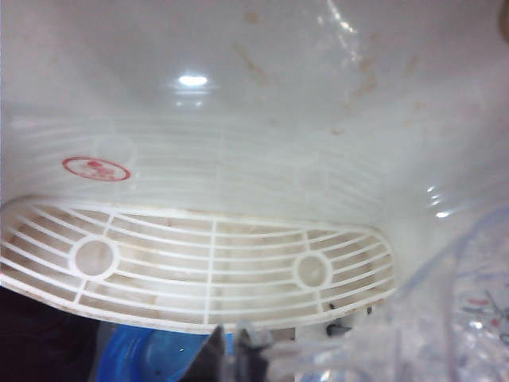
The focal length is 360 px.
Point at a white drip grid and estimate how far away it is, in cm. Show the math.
Location: (215, 263)
Opposite edges: (189, 332), (200, 212)
Size in pixels = √((200 - 189)² + (332 - 212)²) = 121 px
Physical size ≈ 6.4 cm
Distance from the camera = focal length × physical size / size in pixels = 360 × 6.4 / 121 = 19.0 cm
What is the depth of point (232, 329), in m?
0.196
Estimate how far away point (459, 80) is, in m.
0.088
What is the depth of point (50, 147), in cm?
13.6
